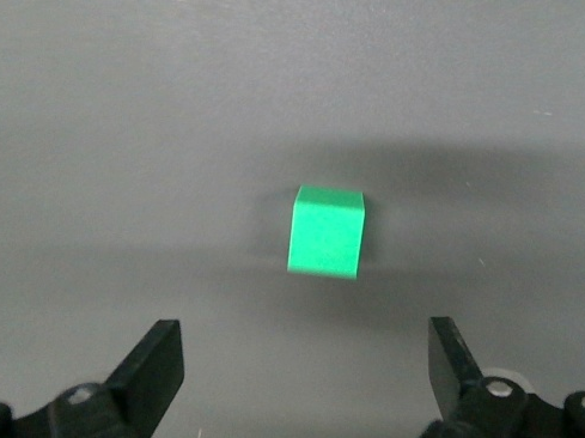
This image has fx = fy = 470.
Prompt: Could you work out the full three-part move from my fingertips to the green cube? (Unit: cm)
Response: I'd say 0.7 cm to the right, 4.0 cm up and 5.6 cm forward.

